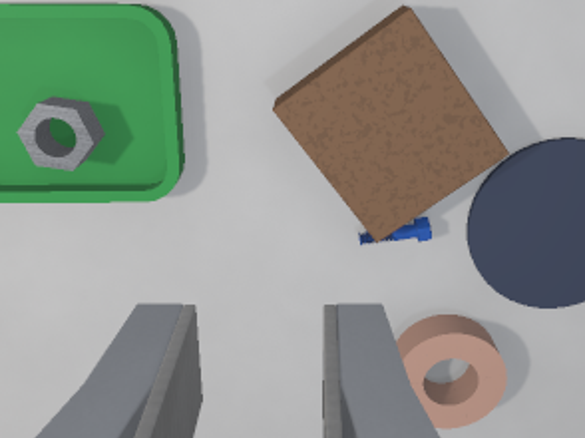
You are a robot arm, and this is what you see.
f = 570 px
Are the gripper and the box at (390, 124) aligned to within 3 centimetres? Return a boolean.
false
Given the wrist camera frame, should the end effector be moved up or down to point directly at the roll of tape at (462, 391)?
down
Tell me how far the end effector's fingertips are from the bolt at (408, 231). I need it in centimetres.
21.4
